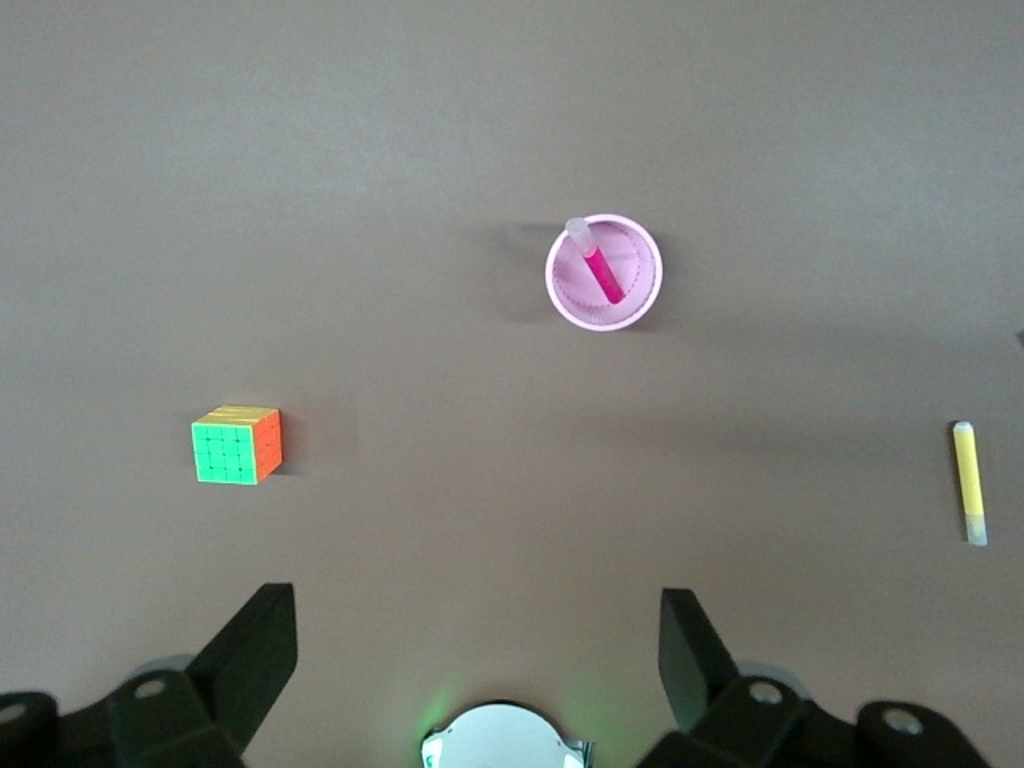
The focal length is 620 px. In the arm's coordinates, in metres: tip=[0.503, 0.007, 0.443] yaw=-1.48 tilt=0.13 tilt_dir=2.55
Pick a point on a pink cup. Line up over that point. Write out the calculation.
Pink cup: at (613, 239)
Spot straight below the gripper: (544, 367)
Error right in the picture ≈ 0.064 m
Error up in the picture ≈ 0.119 m
Picture right, in the arm's axes = (cos(yaw), sin(yaw)) = (cos(-1.48), sin(-1.48)) = (0.091, -0.996)
Picture up, in the arm's axes = (-sin(yaw), cos(yaw)) = (0.996, 0.091)
Move = error right · picture right + error up · picture up = 0.064 · (0.091, -0.996) + 0.119 · (0.996, 0.091) = (0.124, -0.053) m
Goal = tip + move = (0.503, 0.007) + (0.124, -0.053) = (0.627, -0.046) m
Distance to move = √(0.124² + (-0.053)²) = 0.135 m
Already lined up (within 0.02 m)? 0.135 ≥ 0.02, so no
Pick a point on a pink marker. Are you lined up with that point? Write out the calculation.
Pink marker: at (578, 228)
Spot straight below the gripper: (544, 367)
Error right in the picture ≈ 0.031 m
Error up in the picture ≈ 0.124 m
Picture right, in the arm's axes = (cos(yaw), sin(yaw)) = (cos(-1.48), sin(-1.48)) = (0.091, -0.996)
Picture up, in the arm's axes = (-sin(yaw), cos(yaw)) = (0.996, 0.091)
Move = error right · picture right + error up · picture up = 0.031 · (0.091, -0.996) + 0.124 · (0.996, 0.091) = (0.126, -0.020) m
Goal = tip + move = (0.503, 0.007) + (0.126, -0.020) = (0.629, -0.013) m
Distance to move = √(0.126² + (-0.020)²) = 0.128 m
Lined up (within 0.02 m)? 0.128 ≥ 0.02, so no
